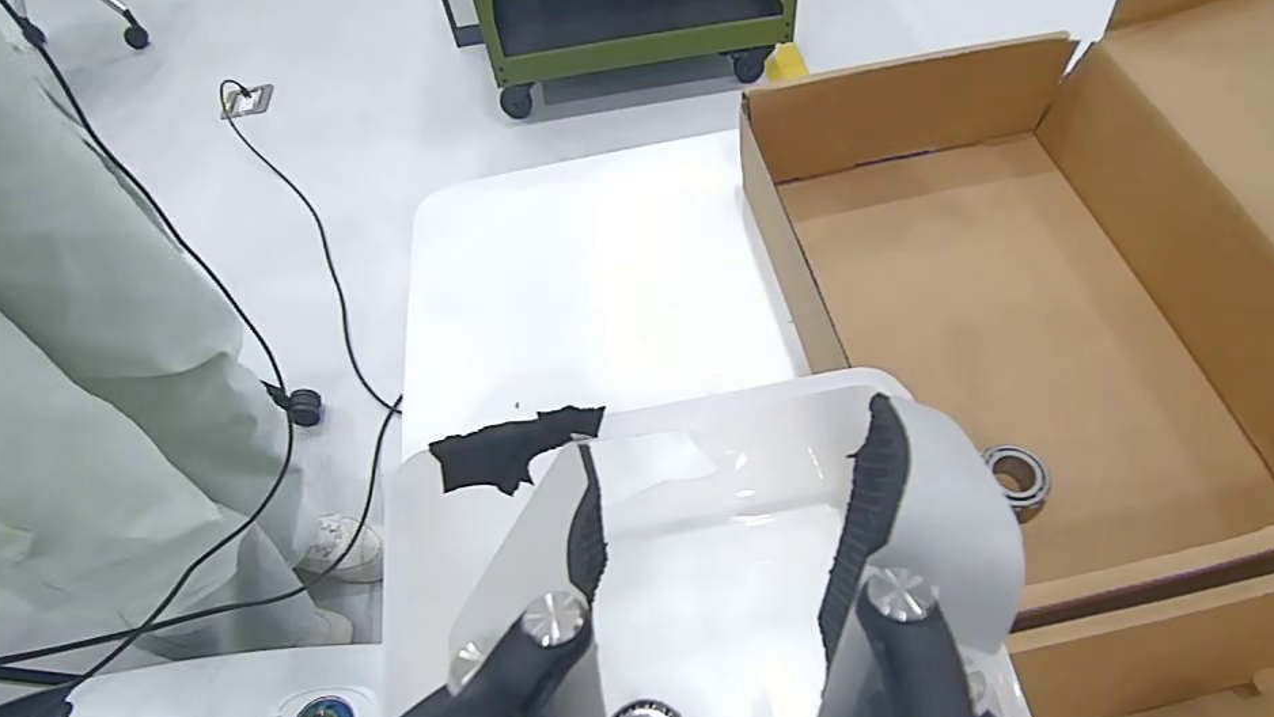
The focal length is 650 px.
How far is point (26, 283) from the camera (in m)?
0.444
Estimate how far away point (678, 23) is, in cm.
135.0
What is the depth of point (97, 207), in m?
0.463
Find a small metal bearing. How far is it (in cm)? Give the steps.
Position in the image: (1022, 474)
Edges: (1004, 445), (1039, 508)
Span in pixels = sqrt((1039 - 1004)^2 + (508 - 445)^2) = 72 px
Actual span: about 3.4 cm
Distance from the camera = focal length * actual span / span in pixels = 650 * 3.4 / 72 = 30.7 cm
